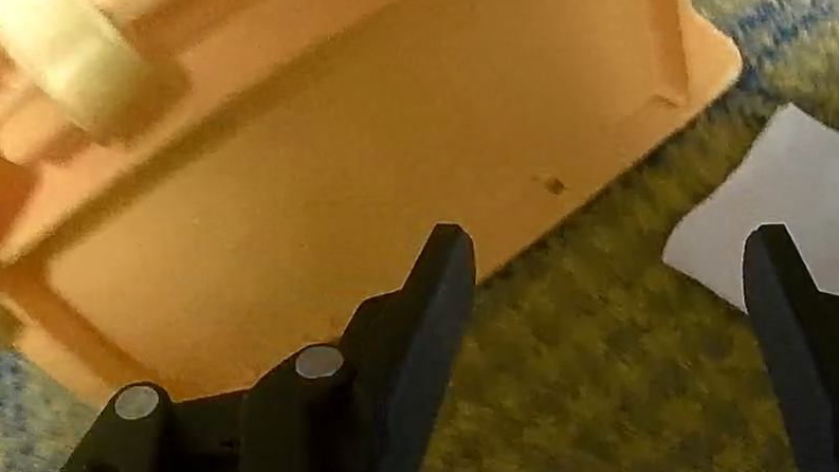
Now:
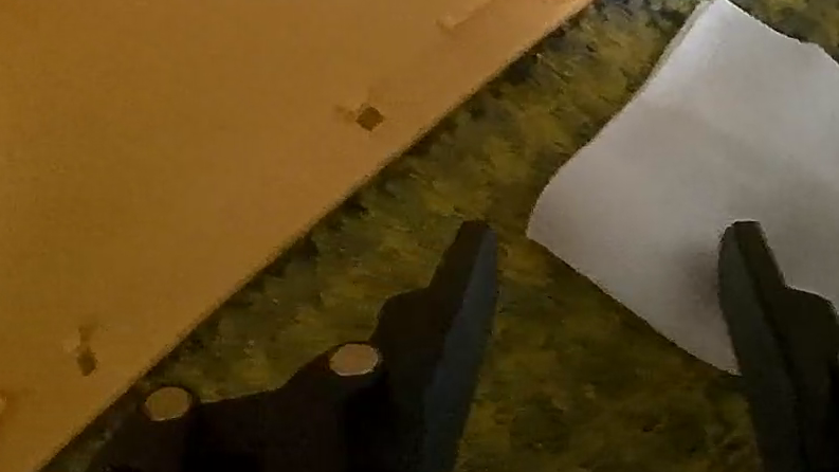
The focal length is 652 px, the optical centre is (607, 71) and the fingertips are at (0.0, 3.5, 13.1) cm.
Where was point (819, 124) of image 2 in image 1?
out of view
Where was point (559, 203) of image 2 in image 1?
[681, 242]
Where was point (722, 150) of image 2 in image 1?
[786, 207]
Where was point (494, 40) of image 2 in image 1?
[638, 136]
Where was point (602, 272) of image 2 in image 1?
[711, 283]
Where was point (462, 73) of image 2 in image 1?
[617, 158]
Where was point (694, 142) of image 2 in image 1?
[768, 202]
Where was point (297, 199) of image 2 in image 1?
[504, 240]
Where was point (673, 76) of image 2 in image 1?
[756, 159]
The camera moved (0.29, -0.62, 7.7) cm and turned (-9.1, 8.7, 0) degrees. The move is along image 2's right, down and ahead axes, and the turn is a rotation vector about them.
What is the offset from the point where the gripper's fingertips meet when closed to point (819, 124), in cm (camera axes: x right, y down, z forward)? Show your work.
Same point in image 1: out of view, so can't triangulate
Depth ≈ 14.3 cm
Right of the camera ≈ 4.8 cm
Down from the camera ≈ 1.2 cm
Offset = (right, down, depth) − fingertips = (4.8, 1.2, 14.3) − (0.0, 3.5, 13.1) = (4.8, -2.3, 1.2) cm
Between the fingers? no
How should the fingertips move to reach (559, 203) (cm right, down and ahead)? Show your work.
Same point in image 1: (681, 242)
Lens distortion: small
Corrected for the turn = (681, 242) rotated by (9.1, -8.7, 0) degrees = (581, 134)
Disparity in y = 134 − 203 = -69 px
Pixels from centre = 134 − 71 = 63 px
Depth = (focal length × move down − pixels from centre × move ahead) ÷ disparity = (652 × (-0.62) − 63 × 7.7) ÷ (-69) = (-404.24 − 485.1) ÷ (-69) = -889.34 ÷ (-69) = 12.9 cm
Right of the camera = (x − centre x) × depth ÷ focal length = (559 − 607) × 12.9 ÷ 652 = -0.9 cm
Down from the camera = (y − centre y) × depth ÷ focal length = (203 − 71) × 12.9 ÷ 652 = 2.6 cm
Offset = (right, down, depth) − fingertips = (-0.9, 2.6, 12.9) − (0.0, 3.5, 13.1) = (-0.9, -0.9, -0.2) cm
Between the fingers? yes
